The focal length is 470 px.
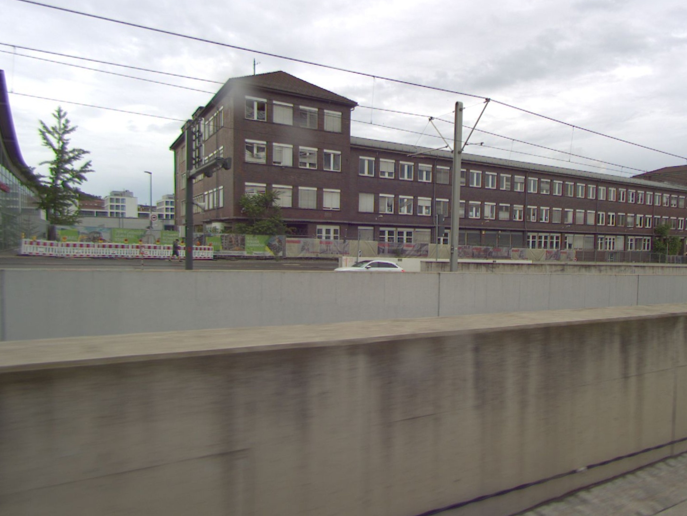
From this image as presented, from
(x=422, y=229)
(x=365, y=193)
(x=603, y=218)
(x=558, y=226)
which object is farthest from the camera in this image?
(x=603, y=218)

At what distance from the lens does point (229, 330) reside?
11.2 m

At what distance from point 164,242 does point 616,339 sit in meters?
37.4

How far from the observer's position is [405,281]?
43.8 ft

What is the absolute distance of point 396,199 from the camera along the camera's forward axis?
53.4 meters

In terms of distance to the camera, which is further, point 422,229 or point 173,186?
point 173,186

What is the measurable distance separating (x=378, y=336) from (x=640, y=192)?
81.4m

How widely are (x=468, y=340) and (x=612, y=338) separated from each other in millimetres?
12128

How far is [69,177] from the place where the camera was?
144ft

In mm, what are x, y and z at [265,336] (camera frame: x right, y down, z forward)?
(-1888, 1844, 11528)

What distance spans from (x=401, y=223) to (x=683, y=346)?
50.9 m

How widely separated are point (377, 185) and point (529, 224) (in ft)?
82.9

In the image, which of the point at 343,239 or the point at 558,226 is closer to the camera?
the point at 343,239

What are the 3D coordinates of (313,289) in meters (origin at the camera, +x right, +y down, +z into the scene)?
(-0.75, 0.78, 12.08)

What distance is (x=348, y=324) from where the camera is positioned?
41.2ft

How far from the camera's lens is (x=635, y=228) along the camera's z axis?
7603cm

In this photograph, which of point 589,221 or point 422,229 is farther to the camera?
point 589,221

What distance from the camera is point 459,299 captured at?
14.3m

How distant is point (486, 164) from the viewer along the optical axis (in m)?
59.5

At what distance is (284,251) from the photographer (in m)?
43.0

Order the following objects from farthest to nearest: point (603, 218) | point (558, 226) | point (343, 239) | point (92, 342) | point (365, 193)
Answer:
point (603, 218) > point (558, 226) > point (365, 193) > point (343, 239) > point (92, 342)

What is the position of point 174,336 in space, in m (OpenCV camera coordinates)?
(-3.72, 1.66, 10.60)

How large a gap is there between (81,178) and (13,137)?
5582 mm
